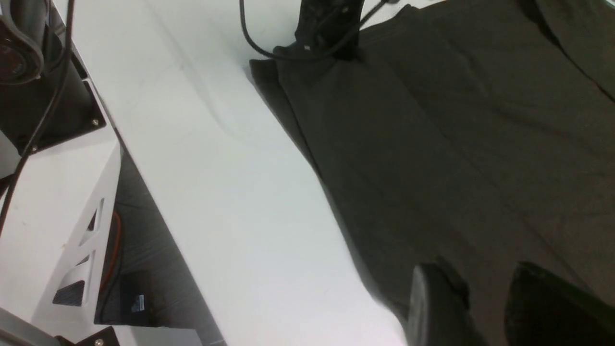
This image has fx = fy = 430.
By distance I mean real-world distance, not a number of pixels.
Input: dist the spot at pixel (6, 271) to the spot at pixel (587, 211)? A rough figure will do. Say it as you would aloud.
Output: Sixty centimetres
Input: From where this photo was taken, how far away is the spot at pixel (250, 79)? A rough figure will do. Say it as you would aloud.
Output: Fifty-four centimetres
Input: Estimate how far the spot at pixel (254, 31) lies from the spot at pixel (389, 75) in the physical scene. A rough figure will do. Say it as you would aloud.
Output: Nineteen centimetres
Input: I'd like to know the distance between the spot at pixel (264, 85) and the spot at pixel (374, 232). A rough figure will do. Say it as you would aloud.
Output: Twenty-three centimetres
